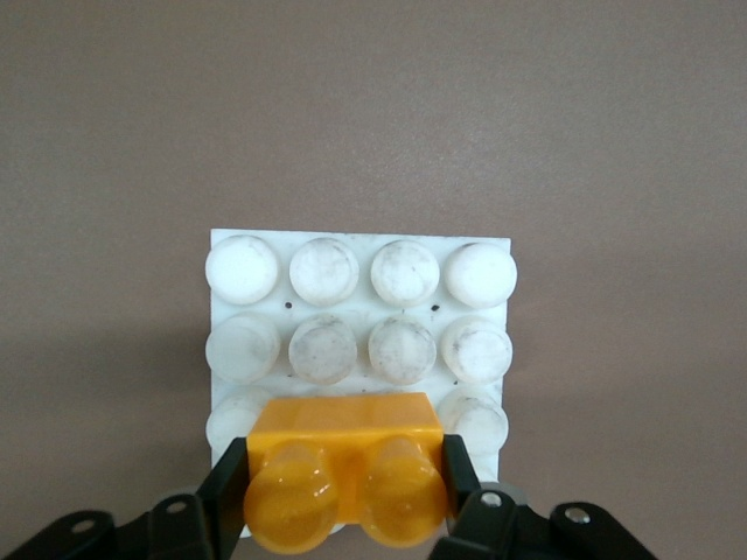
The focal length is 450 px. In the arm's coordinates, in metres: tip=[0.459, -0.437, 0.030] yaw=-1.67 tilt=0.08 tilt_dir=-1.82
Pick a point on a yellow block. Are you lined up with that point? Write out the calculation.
Yellow block: at (346, 471)
Spot straight below the gripper: (348, 456)
Error right in the image ≈ -0.001 m
Error up in the image ≈ 0.004 m
Image right, in the arm's axes = (cos(yaw), sin(yaw)) = (cos(-1.67), sin(-1.67)) = (-0.099, -0.995)
Image up, in the arm's axes = (-sin(yaw), cos(yaw)) = (0.995, -0.099)
Move = error right * image right + error up * image up = -0.001 * (-0.099, -0.995) + 0.004 * (0.995, -0.099) = (0.004, 0.001) m
Goal = tip + move = (0.459, -0.437) + (0.004, 0.001) = (0.463, -0.436) m
Length of the move = sqrt(0.004^2 + 0.001^2) = 0.004 m
Lined up (within 0.02 m)? 0.004 < 0.02, so yes
